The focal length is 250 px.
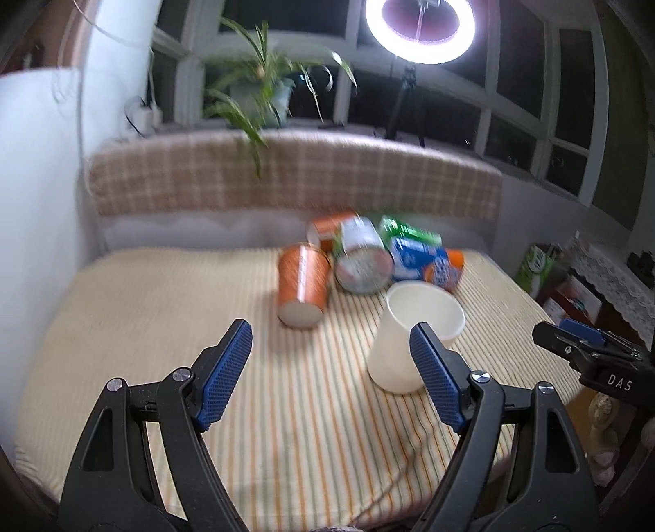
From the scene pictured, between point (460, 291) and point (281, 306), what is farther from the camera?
point (460, 291)

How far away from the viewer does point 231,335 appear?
9.4cm

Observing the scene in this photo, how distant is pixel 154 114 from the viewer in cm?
44.8

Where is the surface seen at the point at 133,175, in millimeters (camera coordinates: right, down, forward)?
(-353, -150, 335)

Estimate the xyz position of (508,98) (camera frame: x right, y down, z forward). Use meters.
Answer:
(1.159, -1.028, 1.049)

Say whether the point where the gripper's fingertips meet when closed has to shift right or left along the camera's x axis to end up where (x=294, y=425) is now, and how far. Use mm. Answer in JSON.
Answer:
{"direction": "left", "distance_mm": 29}

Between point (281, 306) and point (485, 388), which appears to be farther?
point (281, 306)

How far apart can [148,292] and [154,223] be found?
175 millimetres

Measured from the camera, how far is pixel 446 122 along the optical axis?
1150 mm

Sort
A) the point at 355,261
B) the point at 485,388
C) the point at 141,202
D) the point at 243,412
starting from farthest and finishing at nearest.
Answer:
the point at 141,202, the point at 355,261, the point at 243,412, the point at 485,388

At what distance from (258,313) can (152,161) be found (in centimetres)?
32.5

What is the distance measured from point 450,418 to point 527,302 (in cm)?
45.4

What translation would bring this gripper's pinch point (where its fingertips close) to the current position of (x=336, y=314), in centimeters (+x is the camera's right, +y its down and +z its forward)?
(1.0, 3.6, 18.2)

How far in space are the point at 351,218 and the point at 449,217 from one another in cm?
25.8

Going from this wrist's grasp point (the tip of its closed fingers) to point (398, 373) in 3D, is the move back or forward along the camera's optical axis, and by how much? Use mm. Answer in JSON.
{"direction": "forward", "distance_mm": 70}

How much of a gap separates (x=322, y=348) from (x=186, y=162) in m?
0.360

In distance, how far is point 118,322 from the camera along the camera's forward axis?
0.232 metres

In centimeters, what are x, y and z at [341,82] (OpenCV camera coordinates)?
(6.1, -80.9, 95.1)

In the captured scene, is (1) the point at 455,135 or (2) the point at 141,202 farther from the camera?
(1) the point at 455,135

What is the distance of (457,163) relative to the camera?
17.76 inches

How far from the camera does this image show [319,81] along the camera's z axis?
3.137 feet

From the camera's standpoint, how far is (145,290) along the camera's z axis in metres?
0.292

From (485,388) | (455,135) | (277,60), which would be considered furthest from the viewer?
(455,135)

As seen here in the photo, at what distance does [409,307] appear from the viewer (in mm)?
230

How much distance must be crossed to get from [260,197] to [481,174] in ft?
1.563

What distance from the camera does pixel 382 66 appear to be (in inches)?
36.40

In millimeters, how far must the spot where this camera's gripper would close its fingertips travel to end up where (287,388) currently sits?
129
